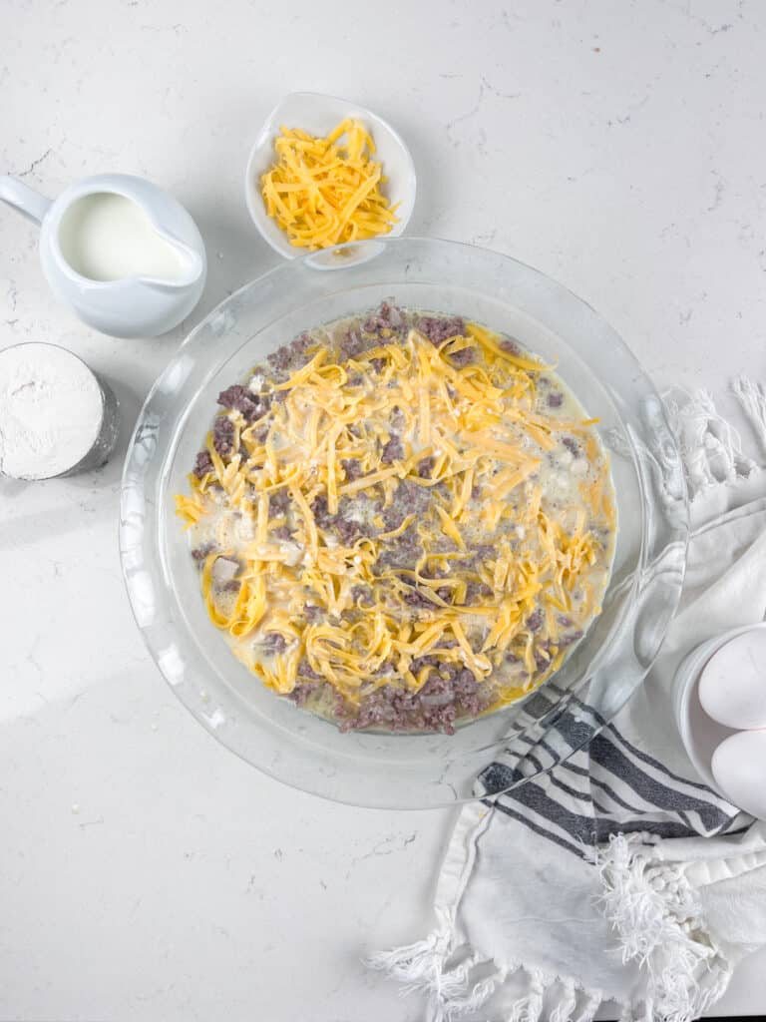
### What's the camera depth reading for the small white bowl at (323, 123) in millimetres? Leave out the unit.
587

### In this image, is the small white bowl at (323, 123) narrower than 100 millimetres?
yes

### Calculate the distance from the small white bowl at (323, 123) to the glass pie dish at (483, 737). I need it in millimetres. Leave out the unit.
298

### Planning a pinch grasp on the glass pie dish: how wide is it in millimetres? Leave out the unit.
260

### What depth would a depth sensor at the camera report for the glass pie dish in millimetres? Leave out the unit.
578

